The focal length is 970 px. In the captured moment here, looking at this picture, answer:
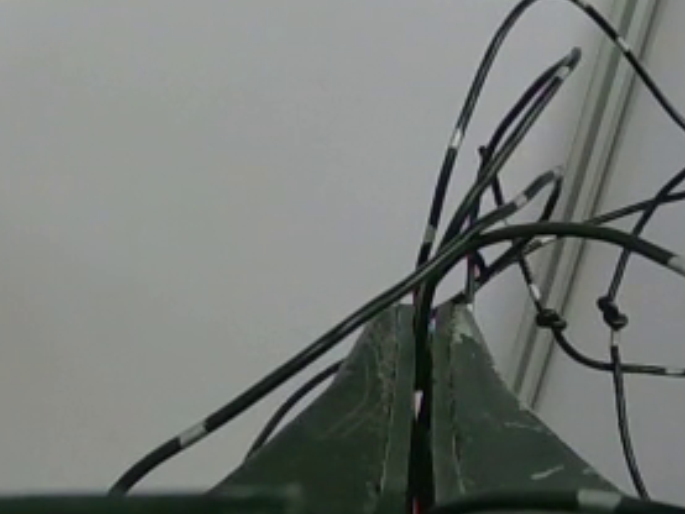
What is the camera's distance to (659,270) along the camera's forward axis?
79.3cm

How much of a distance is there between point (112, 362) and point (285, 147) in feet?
0.516

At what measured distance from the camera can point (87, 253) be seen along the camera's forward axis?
51.2cm

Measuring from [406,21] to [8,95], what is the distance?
257 millimetres

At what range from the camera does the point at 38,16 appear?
1.423ft

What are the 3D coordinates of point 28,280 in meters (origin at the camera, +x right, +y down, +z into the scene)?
(-0.156, 0.011, 0.496)

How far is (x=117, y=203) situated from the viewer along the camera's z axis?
510 millimetres

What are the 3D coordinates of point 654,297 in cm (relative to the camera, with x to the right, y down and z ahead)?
(26.3, 3.4, 80.0)

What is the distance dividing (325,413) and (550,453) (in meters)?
0.024

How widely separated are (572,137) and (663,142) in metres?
0.075

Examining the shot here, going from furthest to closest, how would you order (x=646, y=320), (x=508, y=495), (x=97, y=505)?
(x=646, y=320), (x=508, y=495), (x=97, y=505)

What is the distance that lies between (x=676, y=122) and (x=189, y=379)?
42.9 centimetres

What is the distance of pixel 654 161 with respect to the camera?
777 mm

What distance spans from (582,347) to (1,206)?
1.841 feet

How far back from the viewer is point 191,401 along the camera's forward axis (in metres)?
0.620

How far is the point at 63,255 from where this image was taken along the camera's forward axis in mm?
502

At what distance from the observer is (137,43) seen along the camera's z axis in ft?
1.558

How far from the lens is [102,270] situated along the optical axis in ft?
1.723

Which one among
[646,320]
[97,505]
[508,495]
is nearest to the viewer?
[97,505]

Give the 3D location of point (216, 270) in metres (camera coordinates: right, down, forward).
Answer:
(-0.074, 0.008, 0.582)

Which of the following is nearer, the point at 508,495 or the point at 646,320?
the point at 508,495
